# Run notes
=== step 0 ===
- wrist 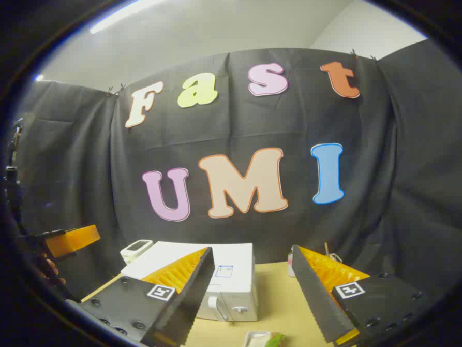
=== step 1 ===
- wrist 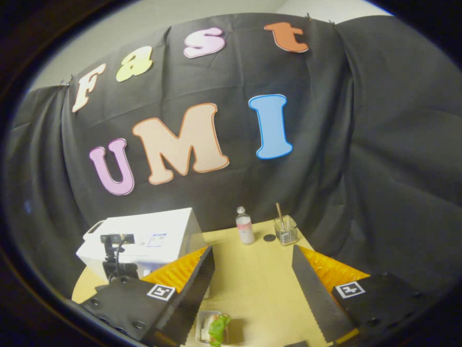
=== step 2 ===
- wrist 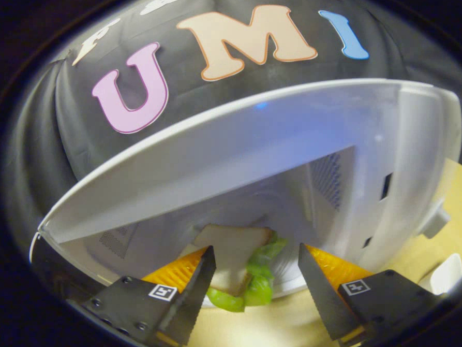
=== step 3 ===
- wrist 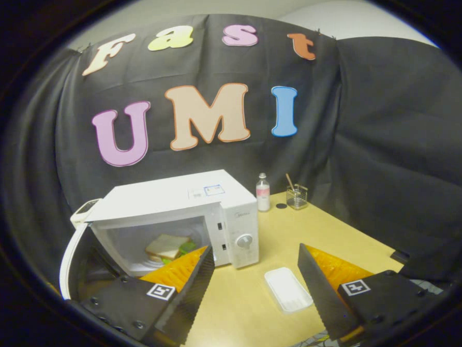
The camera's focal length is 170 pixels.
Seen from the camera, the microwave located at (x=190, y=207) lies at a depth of 33.6 cm.
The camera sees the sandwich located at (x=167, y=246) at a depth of 43.7 cm.
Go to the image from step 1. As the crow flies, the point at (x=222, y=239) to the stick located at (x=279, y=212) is 29.1 cm.
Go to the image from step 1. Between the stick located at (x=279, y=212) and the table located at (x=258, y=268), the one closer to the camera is the table.
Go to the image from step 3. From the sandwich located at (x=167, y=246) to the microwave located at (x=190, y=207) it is 22.8 cm.
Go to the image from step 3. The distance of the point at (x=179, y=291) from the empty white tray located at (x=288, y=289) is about 34.7 cm.
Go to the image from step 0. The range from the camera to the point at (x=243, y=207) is 71.3 cm.
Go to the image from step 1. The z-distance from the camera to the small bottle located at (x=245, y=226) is 61.0 cm.
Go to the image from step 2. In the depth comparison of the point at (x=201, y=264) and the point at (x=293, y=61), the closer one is the point at (x=201, y=264).
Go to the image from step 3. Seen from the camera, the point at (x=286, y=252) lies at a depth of 44.5 cm.
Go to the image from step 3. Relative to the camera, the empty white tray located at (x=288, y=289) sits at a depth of 27.9 cm.
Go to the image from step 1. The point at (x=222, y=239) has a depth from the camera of 70.3 cm.
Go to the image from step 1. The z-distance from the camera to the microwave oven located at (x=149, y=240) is 39.3 cm.
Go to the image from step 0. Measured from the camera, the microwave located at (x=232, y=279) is 35.9 cm away.
